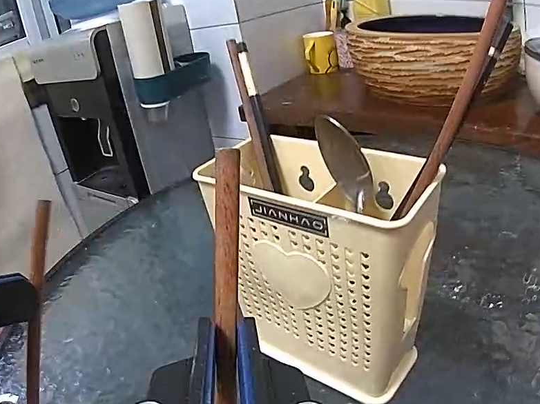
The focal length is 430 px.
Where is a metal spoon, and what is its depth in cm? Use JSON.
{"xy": [340, 149], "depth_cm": 23.6}
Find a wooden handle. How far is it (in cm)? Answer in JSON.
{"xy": [224, 315], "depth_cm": 12.2}
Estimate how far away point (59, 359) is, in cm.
36.9
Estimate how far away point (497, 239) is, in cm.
37.7
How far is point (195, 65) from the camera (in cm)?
90.8
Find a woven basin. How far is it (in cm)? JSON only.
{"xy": [413, 60], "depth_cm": 65.7}
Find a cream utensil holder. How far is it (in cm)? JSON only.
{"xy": [332, 284], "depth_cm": 23.0}
